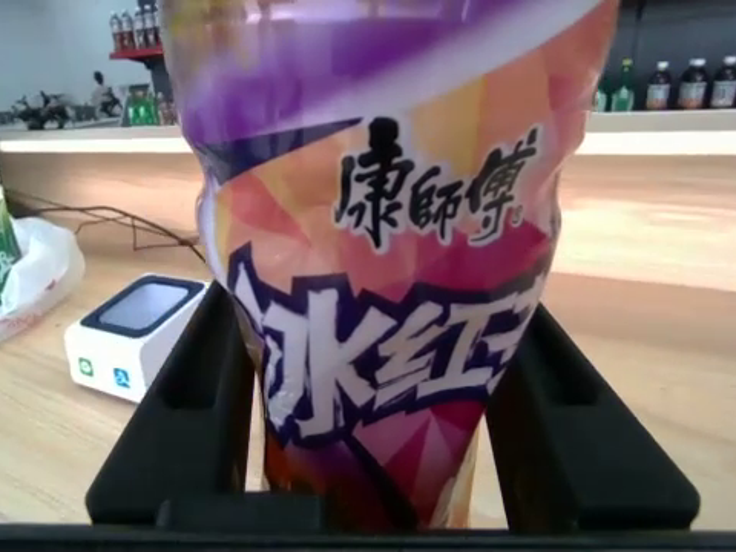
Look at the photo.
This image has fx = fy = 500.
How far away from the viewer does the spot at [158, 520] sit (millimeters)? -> Its depth is about 58mm.
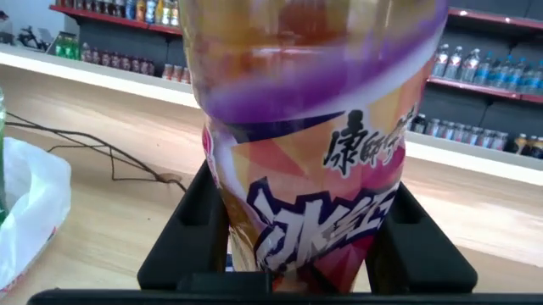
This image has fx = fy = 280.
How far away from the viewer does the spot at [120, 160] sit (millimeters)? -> Its depth is about 521mm.
